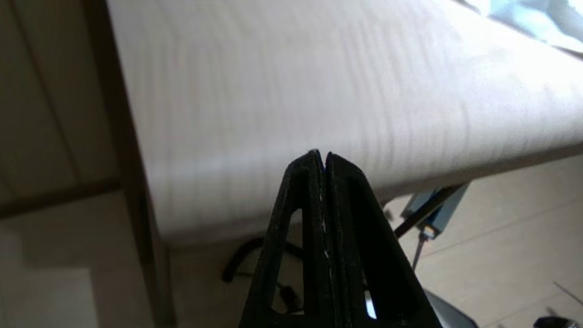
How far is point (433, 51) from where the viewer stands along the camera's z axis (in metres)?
0.410

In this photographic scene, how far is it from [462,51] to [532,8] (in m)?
0.098

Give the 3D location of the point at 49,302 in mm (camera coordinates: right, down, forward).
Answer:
(-534, 306, 1036)

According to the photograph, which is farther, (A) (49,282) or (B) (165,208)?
(A) (49,282)

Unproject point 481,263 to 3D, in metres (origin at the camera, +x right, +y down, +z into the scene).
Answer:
(0.490, 0.257, 1.239)

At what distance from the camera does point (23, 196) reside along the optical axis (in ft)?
3.392

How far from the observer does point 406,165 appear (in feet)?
1.212

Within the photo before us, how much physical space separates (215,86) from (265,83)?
38 millimetres

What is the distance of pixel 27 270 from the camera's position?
1052 mm

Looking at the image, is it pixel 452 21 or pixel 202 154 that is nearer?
pixel 202 154

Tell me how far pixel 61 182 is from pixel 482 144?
92.4 cm

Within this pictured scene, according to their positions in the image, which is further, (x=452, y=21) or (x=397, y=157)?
(x=452, y=21)

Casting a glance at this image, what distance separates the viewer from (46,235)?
3.572 feet

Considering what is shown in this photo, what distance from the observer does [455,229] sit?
1262 mm

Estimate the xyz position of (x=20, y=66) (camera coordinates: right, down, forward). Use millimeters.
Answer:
(-384, -138, 680)

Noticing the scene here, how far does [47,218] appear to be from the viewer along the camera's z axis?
3.622 feet

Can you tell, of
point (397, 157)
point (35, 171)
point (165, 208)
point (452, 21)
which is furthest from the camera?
point (35, 171)

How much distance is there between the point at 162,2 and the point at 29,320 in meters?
0.932

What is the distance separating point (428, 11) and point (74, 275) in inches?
37.92

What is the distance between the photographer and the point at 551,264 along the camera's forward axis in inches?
50.42

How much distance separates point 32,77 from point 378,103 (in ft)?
1.868

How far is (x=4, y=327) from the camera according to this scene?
99.9cm

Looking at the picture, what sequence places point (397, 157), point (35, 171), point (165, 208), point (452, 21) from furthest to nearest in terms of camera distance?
point (35, 171) → point (452, 21) → point (397, 157) → point (165, 208)
